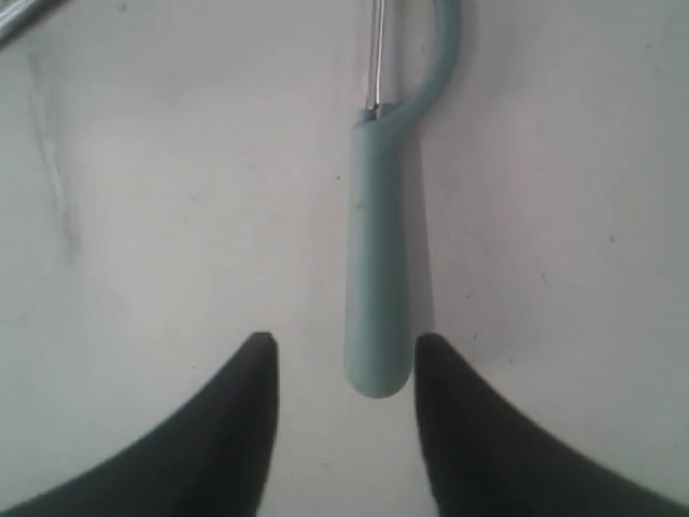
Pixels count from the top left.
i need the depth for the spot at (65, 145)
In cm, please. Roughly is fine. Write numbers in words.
twenty centimetres
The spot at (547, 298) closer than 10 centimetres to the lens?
no
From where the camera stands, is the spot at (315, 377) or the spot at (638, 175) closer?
the spot at (638, 175)
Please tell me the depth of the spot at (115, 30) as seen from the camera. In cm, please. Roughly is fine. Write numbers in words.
nineteen centimetres
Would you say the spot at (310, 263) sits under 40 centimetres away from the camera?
yes
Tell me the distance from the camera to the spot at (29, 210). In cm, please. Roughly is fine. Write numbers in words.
twenty-one centimetres
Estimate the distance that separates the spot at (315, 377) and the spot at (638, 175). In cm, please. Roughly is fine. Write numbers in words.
fourteen centimetres
